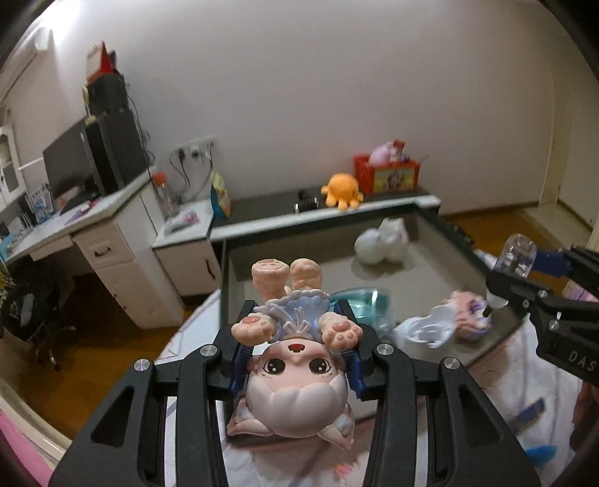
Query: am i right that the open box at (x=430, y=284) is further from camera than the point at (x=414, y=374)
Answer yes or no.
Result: Yes.
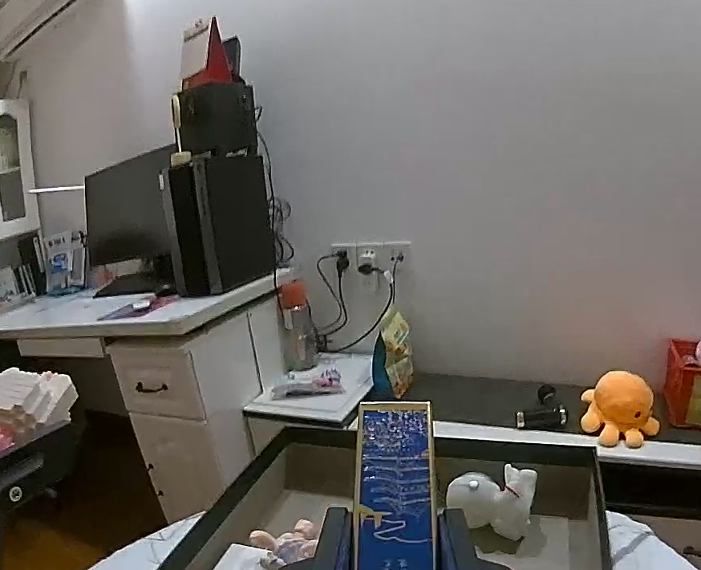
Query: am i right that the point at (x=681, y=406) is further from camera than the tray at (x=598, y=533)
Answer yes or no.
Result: Yes.
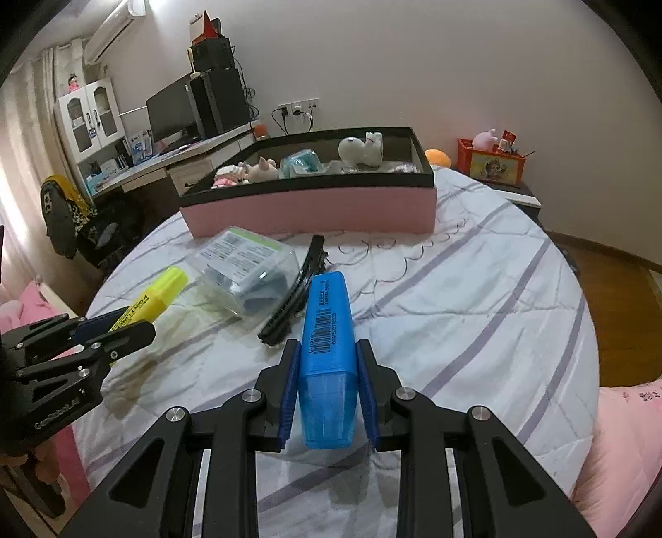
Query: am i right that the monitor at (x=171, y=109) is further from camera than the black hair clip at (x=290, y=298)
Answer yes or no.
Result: Yes.
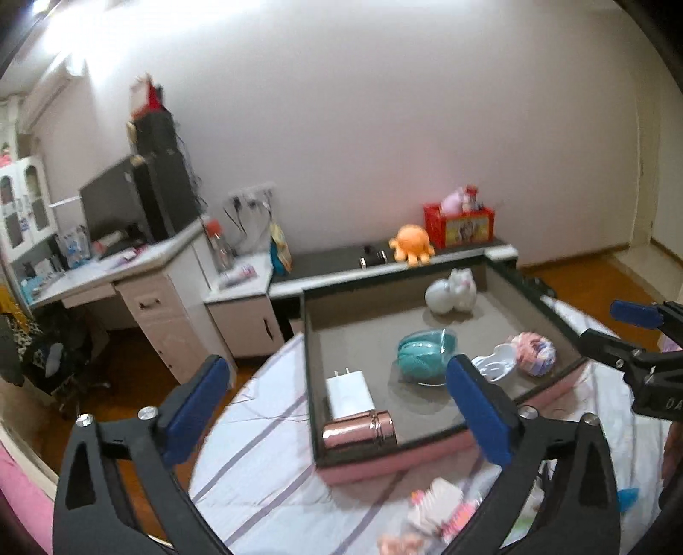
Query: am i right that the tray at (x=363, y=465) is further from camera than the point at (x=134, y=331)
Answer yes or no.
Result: No.
